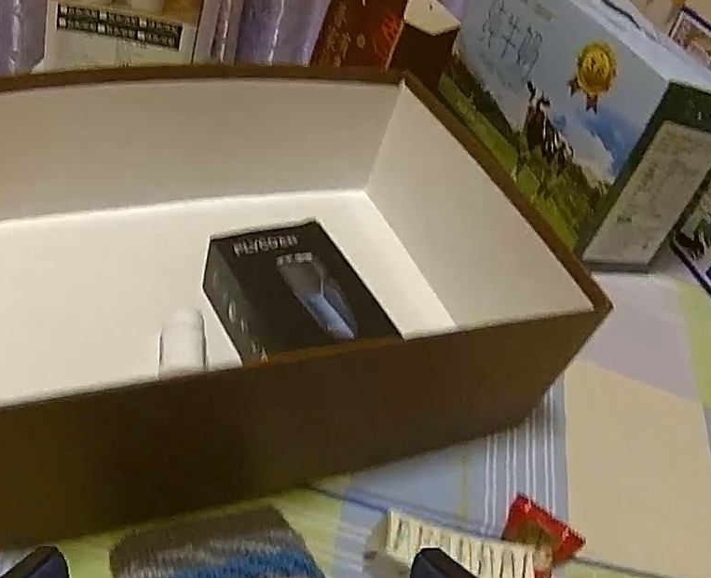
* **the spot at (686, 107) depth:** 49.4 cm
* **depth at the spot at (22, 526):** 27.6 cm
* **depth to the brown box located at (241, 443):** 30.6 cm
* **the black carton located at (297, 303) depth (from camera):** 40.4 cm
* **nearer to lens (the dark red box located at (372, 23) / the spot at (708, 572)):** the spot at (708, 572)
